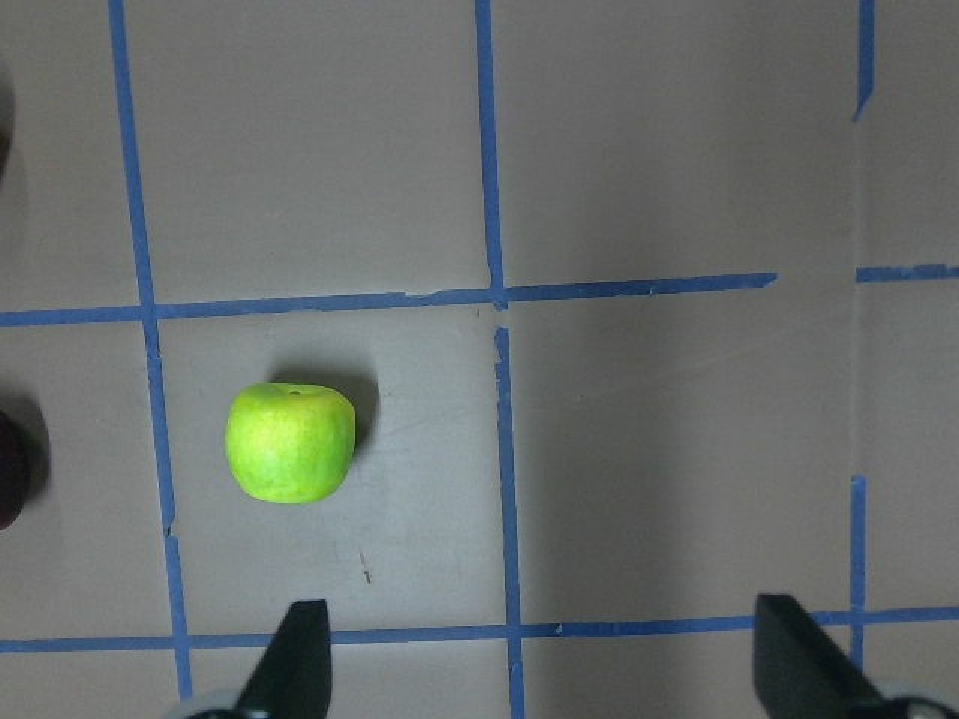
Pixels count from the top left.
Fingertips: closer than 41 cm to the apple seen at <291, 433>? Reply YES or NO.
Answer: YES
